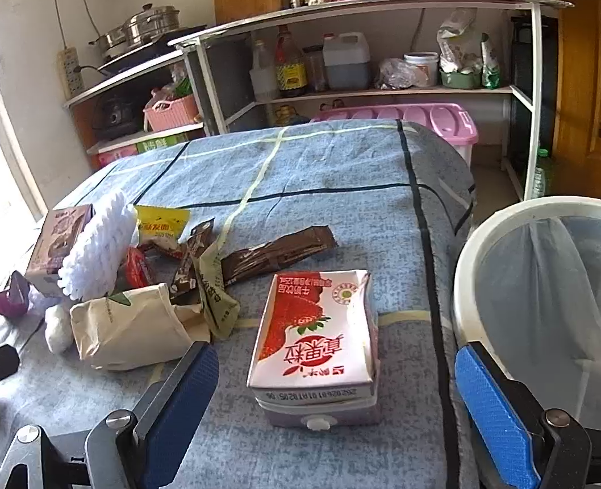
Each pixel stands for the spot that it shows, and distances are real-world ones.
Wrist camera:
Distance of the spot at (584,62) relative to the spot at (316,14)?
33.8 in
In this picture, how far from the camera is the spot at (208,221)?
11.8 in
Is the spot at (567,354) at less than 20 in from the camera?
yes
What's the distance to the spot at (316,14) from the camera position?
35.2 in
